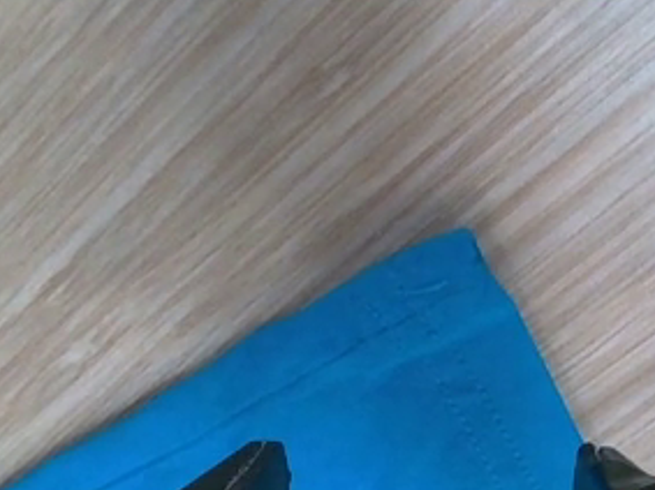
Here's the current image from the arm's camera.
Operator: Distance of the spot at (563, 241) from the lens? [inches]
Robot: Seen from the camera, the spot at (563, 241) lies at a depth of 6.6 inches.
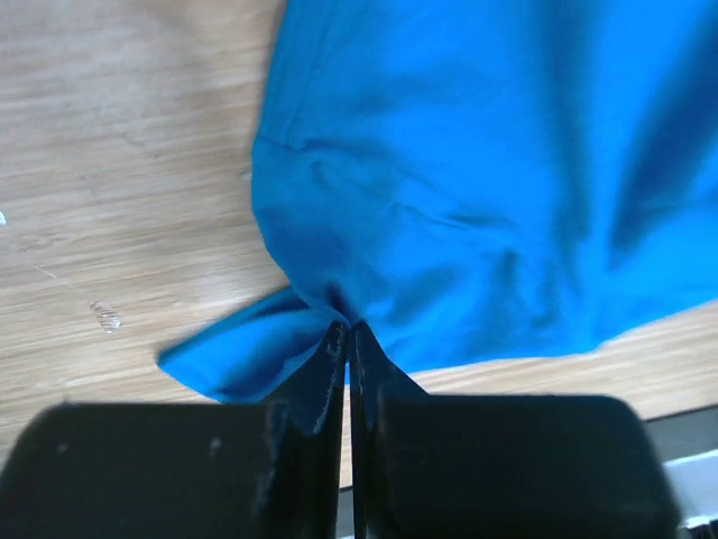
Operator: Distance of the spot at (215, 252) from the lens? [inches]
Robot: Seen from the camera, the spot at (215, 252) lies at a depth of 5.4 inches.
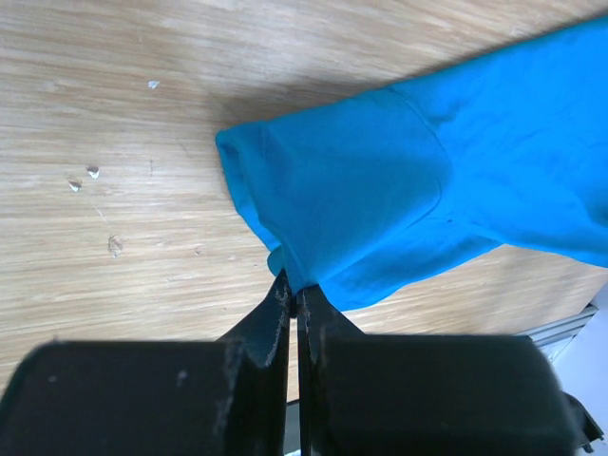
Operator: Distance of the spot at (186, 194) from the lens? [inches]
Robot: Seen from the camera, the spot at (186, 194) lies at a depth of 8.2 inches.
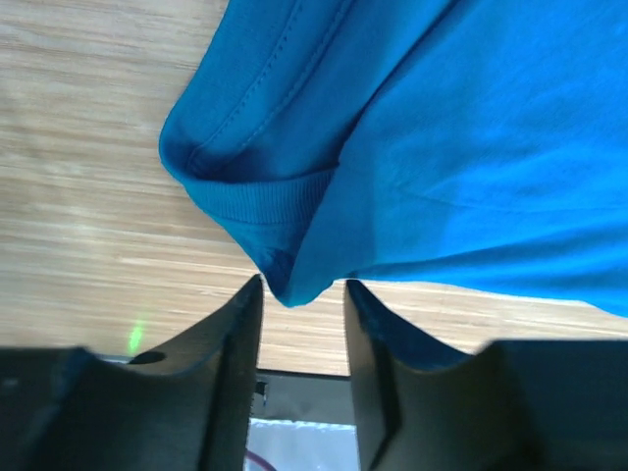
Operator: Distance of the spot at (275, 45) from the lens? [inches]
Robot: Seen from the camera, the spot at (275, 45) lies at a depth of 3.4 inches.
